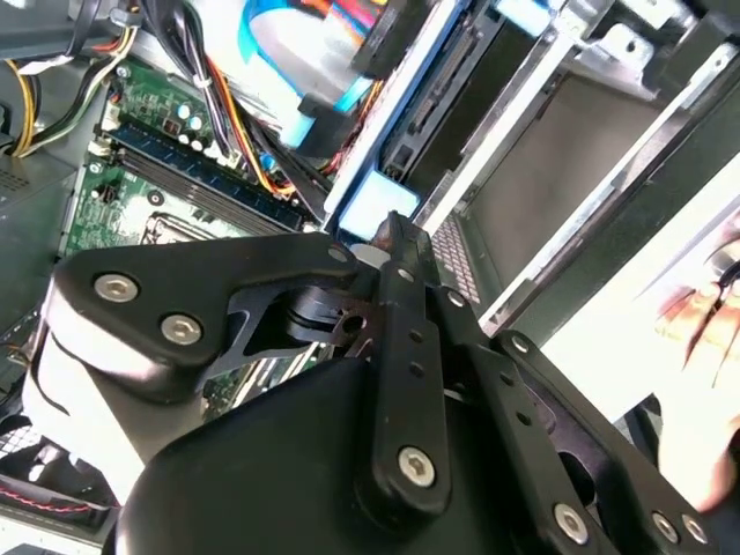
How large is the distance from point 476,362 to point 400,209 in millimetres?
93

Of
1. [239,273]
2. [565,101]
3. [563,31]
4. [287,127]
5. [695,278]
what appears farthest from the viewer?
[695,278]

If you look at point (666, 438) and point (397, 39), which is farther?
point (666, 438)

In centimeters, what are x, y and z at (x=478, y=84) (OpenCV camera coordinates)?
(3.8, -6.6, 15.9)

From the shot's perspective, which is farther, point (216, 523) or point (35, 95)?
point (35, 95)

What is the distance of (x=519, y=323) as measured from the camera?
18.3 centimetres

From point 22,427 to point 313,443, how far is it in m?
0.34

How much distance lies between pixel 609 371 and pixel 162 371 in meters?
0.45

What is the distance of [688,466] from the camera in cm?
41.6

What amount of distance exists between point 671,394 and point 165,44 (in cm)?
44.8

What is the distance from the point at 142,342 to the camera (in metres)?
0.07

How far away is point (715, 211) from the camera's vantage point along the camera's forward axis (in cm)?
34.2

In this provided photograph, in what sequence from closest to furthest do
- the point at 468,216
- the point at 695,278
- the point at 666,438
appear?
the point at 468,216 → the point at 695,278 → the point at 666,438

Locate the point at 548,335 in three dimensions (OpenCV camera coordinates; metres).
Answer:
(0.073, 0.025, 0.185)

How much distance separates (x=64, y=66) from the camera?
29.3 centimetres

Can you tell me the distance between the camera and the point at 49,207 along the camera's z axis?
1.039ft

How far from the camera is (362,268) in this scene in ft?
0.39

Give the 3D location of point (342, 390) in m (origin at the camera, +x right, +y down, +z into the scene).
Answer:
(-0.005, 0.020, 0.080)

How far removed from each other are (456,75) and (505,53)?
1.8cm

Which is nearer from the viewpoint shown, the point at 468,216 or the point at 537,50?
the point at 537,50

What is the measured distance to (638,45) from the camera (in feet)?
0.47

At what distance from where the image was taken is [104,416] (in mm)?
65

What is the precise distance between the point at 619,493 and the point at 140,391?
0.09m
